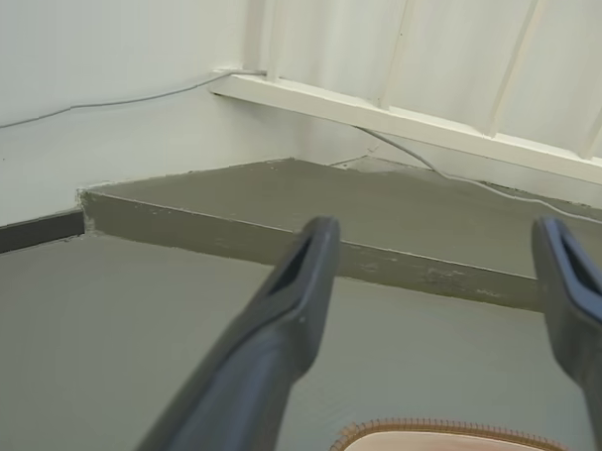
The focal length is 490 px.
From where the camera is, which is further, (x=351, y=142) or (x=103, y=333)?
(x=351, y=142)

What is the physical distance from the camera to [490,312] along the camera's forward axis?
0.806 meters

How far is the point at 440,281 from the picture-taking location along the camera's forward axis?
0.814 m

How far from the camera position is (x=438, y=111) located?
2.896 ft

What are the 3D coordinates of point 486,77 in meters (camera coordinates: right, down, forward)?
(0.333, -0.271, 0.829)

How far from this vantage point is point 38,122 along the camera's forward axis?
715mm

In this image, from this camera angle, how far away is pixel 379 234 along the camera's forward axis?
833 millimetres

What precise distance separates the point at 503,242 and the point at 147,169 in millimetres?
631

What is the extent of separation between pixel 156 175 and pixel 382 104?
1.288 ft

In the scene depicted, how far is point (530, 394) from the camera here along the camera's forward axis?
67.1 cm

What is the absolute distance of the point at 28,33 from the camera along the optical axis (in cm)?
64.3

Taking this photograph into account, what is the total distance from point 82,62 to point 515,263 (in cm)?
72.5

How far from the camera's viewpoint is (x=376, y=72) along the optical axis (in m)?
0.902

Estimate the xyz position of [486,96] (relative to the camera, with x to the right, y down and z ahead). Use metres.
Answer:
(0.340, -0.242, 0.849)

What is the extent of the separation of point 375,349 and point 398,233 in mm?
217

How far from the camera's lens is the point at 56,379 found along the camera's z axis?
644 millimetres

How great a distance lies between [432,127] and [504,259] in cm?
27.0

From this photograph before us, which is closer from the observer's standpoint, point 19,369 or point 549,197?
point 19,369

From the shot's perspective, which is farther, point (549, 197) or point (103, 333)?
point (549, 197)

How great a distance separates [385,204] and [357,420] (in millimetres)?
417

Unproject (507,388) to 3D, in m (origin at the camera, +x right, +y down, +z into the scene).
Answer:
(0.301, 0.244, 0.681)
